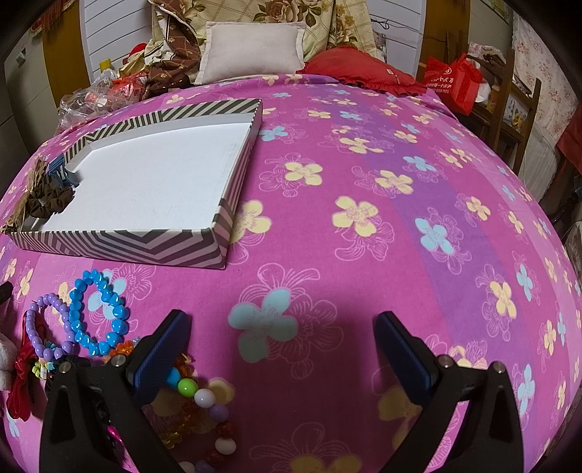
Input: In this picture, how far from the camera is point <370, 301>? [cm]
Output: 12.1 cm.
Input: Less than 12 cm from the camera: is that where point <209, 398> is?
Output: Yes.
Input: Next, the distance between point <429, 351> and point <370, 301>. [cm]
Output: 5.5 cm.
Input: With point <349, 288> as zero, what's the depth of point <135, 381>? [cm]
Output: -7.1 cm.
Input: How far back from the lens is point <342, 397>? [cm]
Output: 9.0 cm.
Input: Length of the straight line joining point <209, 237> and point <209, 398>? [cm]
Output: 8.1 cm.
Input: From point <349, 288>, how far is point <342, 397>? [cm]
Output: 6.3 cm.
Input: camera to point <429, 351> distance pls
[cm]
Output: 6.7 cm.
